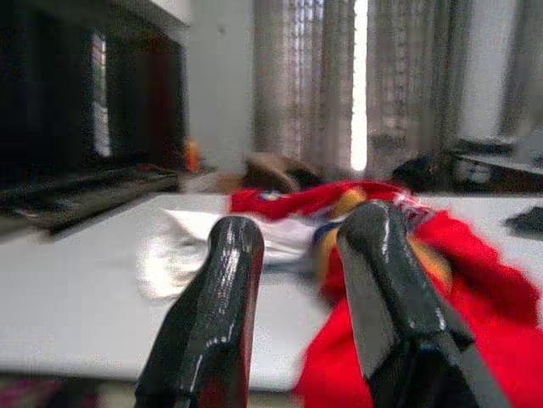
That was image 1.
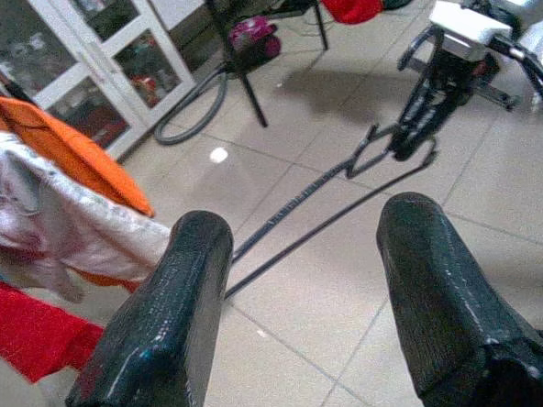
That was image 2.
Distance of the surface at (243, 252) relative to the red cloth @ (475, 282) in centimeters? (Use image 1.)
Around 30.8 cm
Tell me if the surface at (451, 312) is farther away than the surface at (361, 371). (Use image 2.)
No
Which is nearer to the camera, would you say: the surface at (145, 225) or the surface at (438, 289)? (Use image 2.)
The surface at (438, 289)
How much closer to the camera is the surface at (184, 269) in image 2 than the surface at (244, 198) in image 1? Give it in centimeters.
36.3 cm
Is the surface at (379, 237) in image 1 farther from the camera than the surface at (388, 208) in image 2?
No
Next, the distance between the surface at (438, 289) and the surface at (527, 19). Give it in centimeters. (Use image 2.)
Around 33.4 cm
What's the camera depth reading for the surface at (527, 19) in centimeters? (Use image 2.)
Around 30.0 cm
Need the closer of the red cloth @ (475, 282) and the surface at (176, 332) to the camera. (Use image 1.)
The surface at (176, 332)
